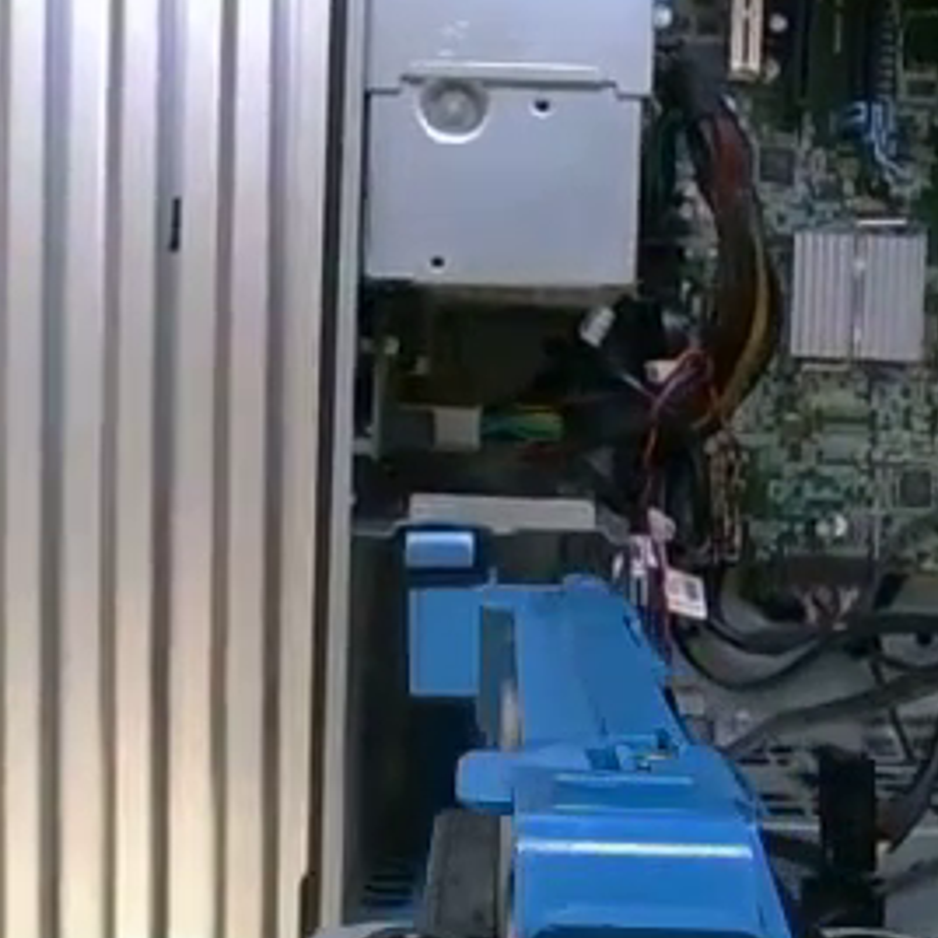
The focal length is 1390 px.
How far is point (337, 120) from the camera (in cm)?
32.1
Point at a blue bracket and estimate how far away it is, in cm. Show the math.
Pixel: (642, 904)
Edge pixels: (504, 935), (771, 878)
Size in the image = sqrt((771 - 504)^2 + (935 - 878)^2) = 273 px
Actual size ≈ 2.1 cm
Depth = focal length * actual size / size in the image = 1390 * 2.1 / 273 = 10.7 cm
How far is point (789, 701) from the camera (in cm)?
48.5
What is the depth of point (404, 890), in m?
0.390
